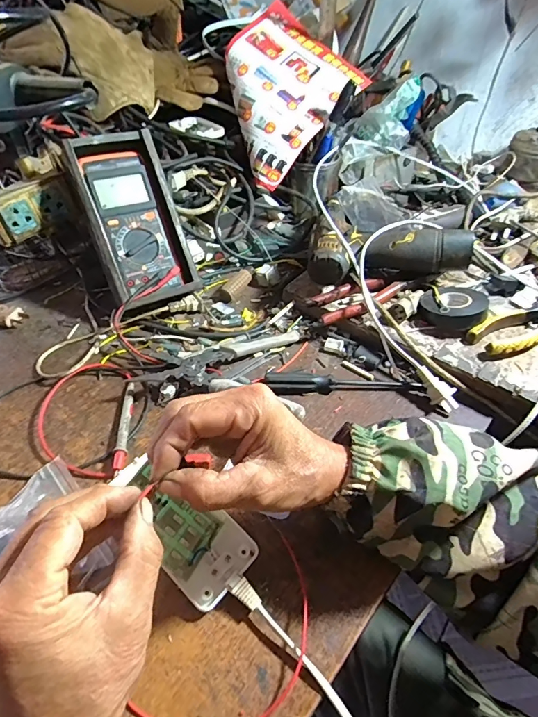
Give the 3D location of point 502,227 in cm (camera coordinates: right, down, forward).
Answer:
(35.1, -19.7, 62.3)

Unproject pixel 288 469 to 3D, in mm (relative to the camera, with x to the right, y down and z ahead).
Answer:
(13, 70, 263)

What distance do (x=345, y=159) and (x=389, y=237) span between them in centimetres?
24.9

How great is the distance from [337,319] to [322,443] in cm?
23.8

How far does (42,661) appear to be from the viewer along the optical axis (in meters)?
0.18

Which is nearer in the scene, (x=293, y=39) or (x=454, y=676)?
(x=454, y=676)

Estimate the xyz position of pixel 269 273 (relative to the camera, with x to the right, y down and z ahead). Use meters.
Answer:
(0.000, -0.121, 0.590)

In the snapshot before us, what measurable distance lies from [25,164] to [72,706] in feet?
1.84

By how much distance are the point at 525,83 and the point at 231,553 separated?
3.460 feet

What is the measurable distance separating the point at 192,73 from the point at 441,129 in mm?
549

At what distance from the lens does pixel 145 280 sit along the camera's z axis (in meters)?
0.53

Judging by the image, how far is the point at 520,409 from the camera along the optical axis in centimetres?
42.5

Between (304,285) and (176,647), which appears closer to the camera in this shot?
(176,647)

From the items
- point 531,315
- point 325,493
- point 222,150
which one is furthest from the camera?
point 222,150

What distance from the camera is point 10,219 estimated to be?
1.627 feet

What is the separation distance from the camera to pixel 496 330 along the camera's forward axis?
488 mm

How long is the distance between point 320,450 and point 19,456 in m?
0.30

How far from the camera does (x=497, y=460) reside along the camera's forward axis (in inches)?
11.86

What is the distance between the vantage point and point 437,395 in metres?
0.44

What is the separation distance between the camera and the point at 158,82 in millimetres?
723

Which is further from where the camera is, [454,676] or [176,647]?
[454,676]

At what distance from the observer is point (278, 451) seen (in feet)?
0.85

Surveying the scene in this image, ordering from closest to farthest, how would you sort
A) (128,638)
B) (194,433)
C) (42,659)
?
(42,659) → (128,638) → (194,433)
